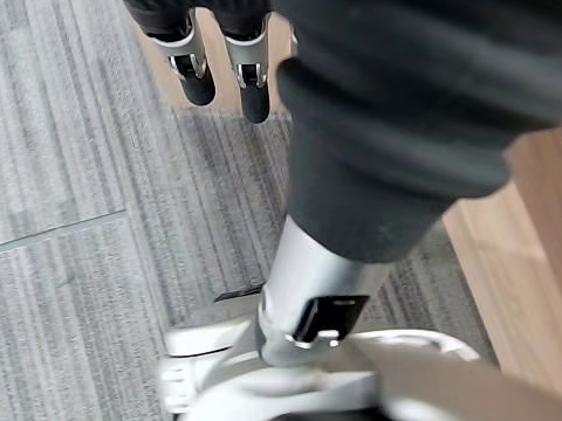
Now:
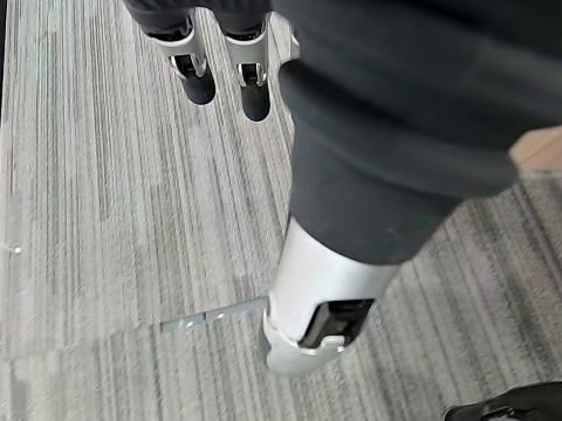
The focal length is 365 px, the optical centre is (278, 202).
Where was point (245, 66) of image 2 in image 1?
on the gripper
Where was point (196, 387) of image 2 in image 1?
out of view
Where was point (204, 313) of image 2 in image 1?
out of view
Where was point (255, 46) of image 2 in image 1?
on the gripper
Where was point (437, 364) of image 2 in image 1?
[210, 275]
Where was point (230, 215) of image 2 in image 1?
[3, 147]
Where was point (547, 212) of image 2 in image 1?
hidden
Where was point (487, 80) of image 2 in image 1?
on the gripper
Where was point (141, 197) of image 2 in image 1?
out of view
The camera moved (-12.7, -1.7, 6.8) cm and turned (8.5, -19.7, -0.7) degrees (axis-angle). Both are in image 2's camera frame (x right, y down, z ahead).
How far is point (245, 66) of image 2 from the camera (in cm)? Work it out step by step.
Match in image 1: it moves with the camera, so can't triangulate
Depth ≈ 15.8 cm
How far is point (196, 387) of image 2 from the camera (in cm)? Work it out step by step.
Match in image 1: out of view, so can't triangulate
Depth ≈ 56.2 cm
